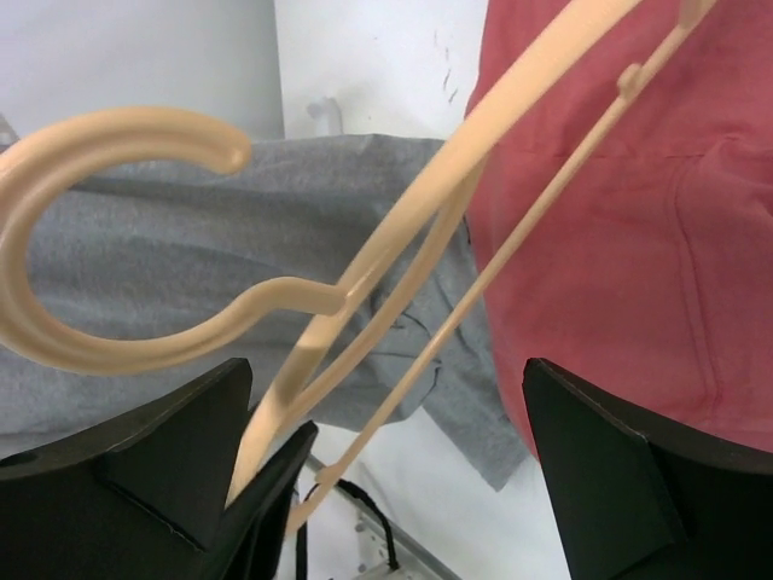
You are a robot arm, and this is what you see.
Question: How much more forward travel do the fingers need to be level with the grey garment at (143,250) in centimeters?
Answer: 16.4 centimetres.

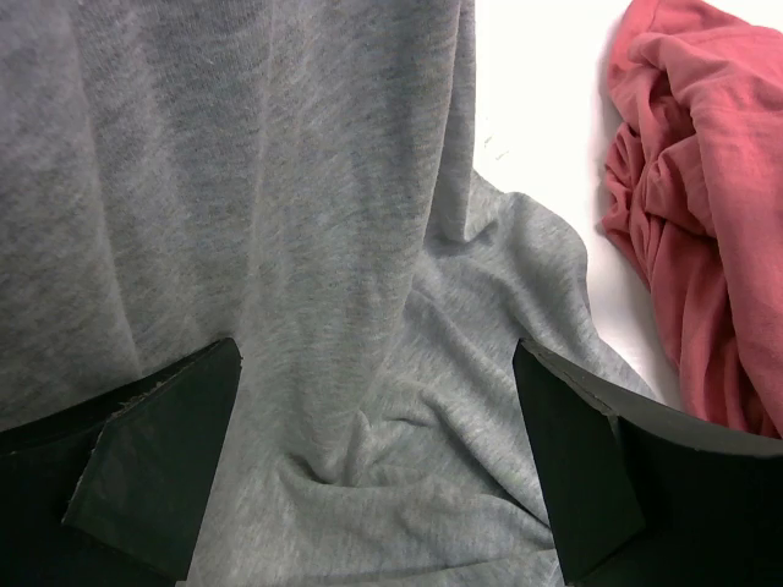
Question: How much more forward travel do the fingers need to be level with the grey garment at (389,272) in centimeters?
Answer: 2.9 centimetres.

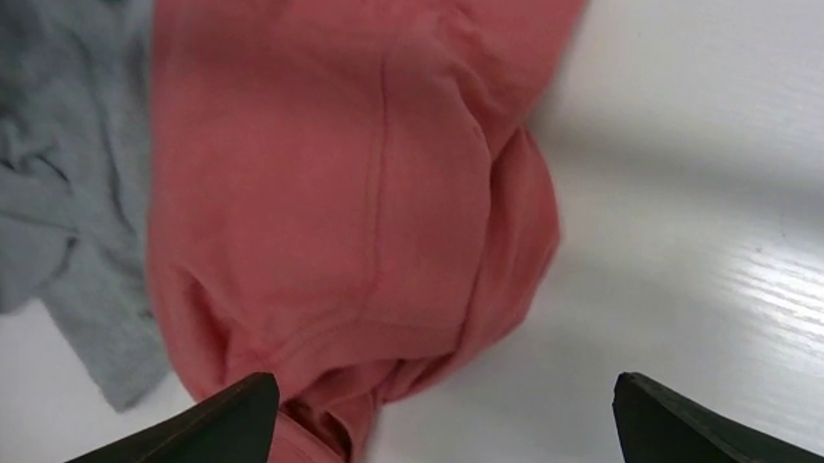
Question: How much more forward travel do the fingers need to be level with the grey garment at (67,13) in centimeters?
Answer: 30.3 centimetres.

